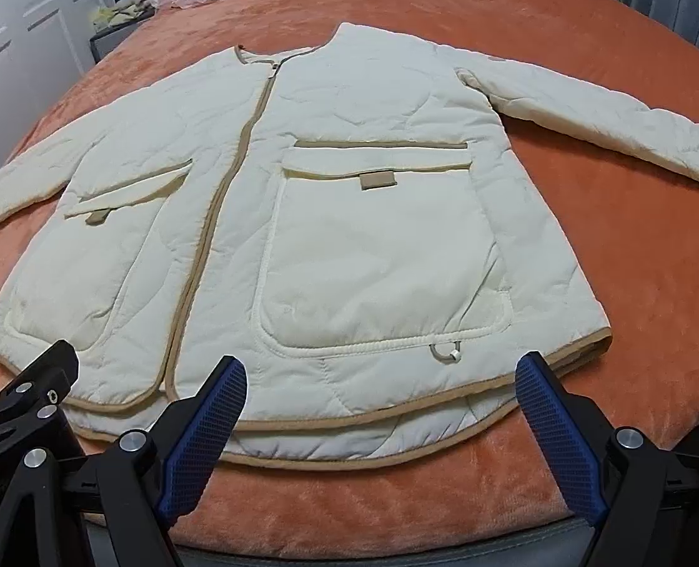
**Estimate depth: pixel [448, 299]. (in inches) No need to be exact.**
9 inches, roughly.

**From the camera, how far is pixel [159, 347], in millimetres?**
Somewhere near 233 millimetres.

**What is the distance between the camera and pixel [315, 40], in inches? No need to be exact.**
Looks like 24 inches.

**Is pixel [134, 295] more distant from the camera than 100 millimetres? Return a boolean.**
True

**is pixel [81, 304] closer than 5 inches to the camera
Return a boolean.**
False

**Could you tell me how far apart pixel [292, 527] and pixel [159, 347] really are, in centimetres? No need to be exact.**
Roughly 14 centimetres in a straight line.

